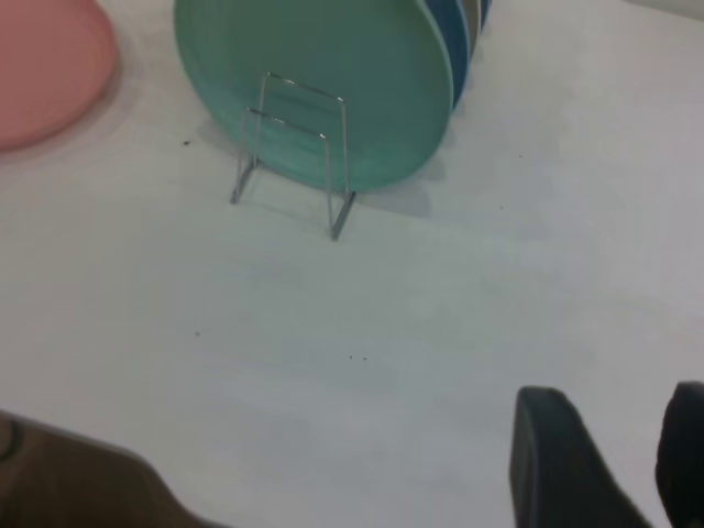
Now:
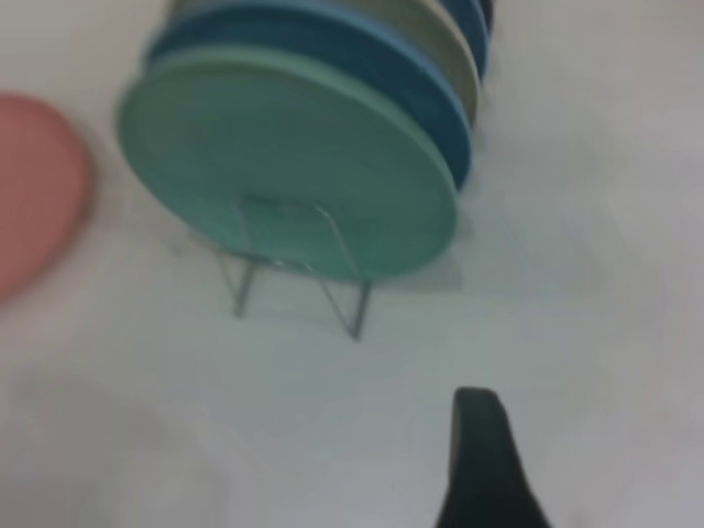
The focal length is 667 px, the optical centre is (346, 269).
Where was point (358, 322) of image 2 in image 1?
[339, 225]
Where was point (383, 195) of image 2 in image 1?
[392, 93]
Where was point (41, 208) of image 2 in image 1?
[66, 84]
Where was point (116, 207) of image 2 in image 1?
[135, 98]
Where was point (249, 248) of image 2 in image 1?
[254, 146]
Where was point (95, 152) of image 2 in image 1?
[122, 51]
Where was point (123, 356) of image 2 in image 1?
[123, 216]
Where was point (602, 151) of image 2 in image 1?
[559, 135]
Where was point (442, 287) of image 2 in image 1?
[415, 211]
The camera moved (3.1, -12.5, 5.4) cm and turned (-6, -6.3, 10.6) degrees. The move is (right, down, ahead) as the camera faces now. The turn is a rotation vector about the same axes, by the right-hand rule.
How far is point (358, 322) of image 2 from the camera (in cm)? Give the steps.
Same point in image 1: (339, 225)
Lens distortion: small
With the camera's turn undone = (339, 225) rotated by (6, 6.3, -10.6) degrees = (398, 149)
Parallax in y = 149 - 322 = -173 px
Pixels from centre = 149 - 269 = -120 px
Depth = (focal length * move down - pixels from centre * move ahead) / parallax = (667 * (-12.5) - (-120) * 5.4) / (-173) = (-8337.5 - (-648)) / (-173) = -7689.5 / (-173) = 44.4 cm
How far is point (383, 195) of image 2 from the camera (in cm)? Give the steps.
Same point in image 1: (392, 93)
Lens distortion: small
With the camera's turn undone = (392, 93) rotated by (6, 6.3, -10.6) degrees = (428, 1)
Parallax in y = 1 - 195 = -194 px
Pixels from centre = 1 - 269 = -268 px
Depth = (focal length * move down - pixels from centre * move ahead) / parallax = (667 * (-12.5) - (-268) * 5.4) / (-194) = (-8337.5 - (-1447.2)) / (-194) = -6890.3 / (-194) = 35.5 cm
